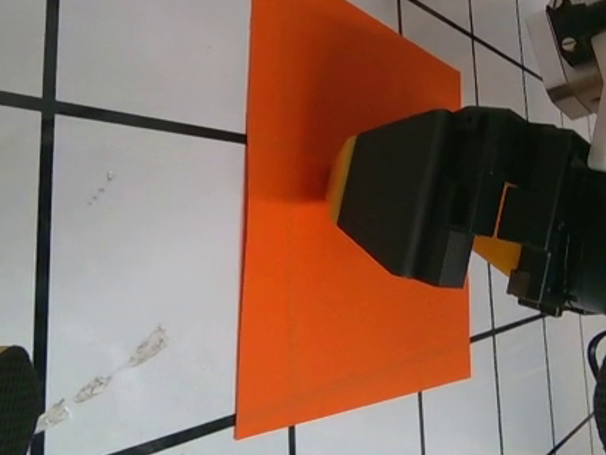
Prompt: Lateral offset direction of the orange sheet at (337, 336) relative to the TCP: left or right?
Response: Right.

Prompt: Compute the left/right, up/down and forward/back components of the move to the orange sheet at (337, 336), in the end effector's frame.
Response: 0.4 inches to the right / 4.2 inches down / 4.8 inches forward.

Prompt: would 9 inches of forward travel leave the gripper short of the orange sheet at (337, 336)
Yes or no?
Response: No.

